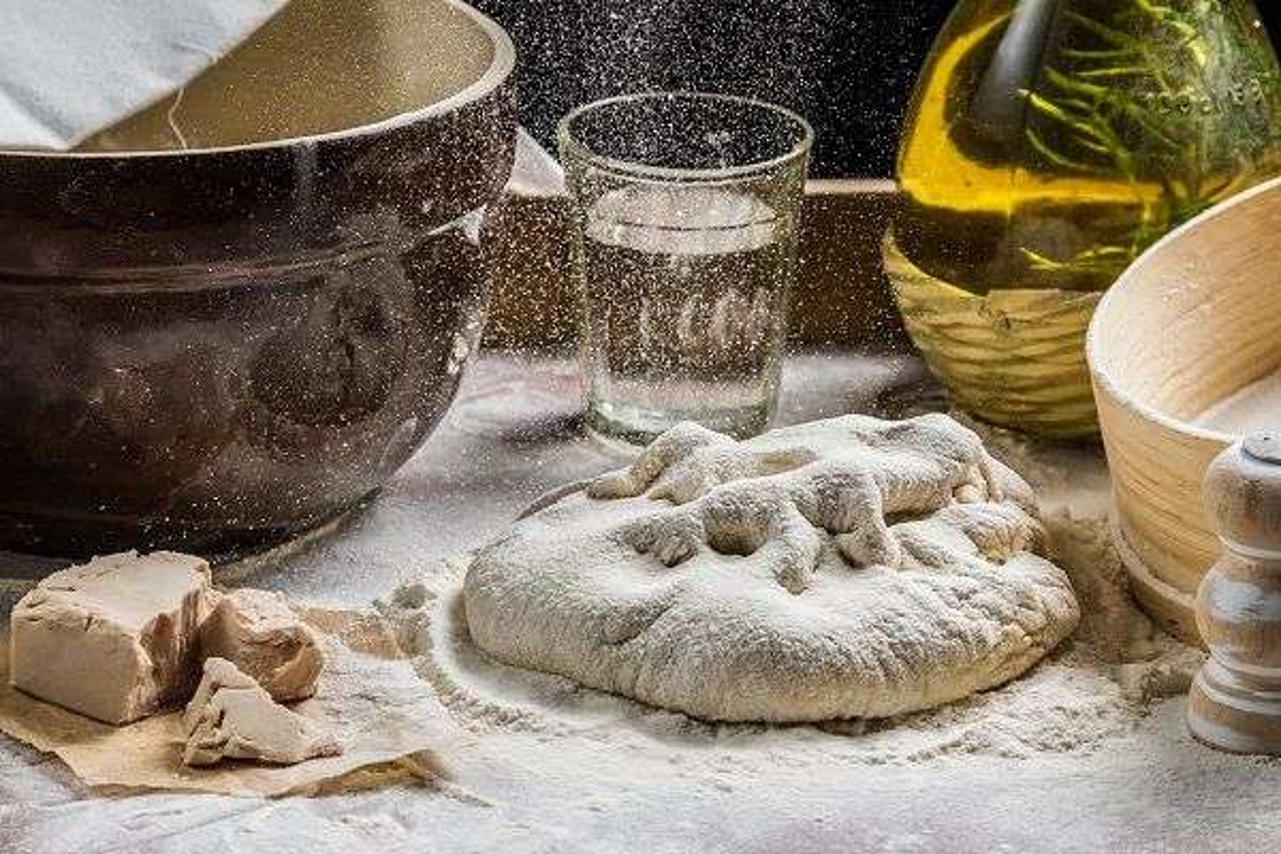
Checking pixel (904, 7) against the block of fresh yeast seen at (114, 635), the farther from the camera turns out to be pixel (904, 7).
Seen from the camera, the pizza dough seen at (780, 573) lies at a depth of 1.22 meters.
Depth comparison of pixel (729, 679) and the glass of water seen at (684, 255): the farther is the glass of water seen at (684, 255).
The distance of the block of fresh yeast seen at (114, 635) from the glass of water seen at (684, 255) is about 0.29 meters.
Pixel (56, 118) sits 1.30 meters from the camera.
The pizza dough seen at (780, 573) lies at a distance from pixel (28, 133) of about 0.27 meters.
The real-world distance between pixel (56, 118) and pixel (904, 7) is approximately 0.44 meters.
